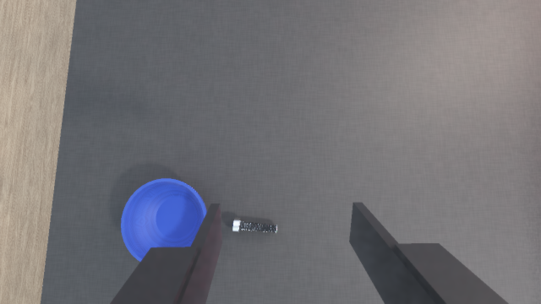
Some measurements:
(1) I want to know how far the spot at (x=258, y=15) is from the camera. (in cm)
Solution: 29.7 cm.
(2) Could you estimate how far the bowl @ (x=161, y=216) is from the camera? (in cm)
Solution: 26.6 cm.
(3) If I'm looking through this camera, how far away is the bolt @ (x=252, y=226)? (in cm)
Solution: 25.5 cm.
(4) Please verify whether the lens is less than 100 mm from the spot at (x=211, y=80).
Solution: No.
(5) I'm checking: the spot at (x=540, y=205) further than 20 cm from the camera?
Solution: Yes.
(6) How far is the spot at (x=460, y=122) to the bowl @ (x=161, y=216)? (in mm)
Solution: 362 mm.
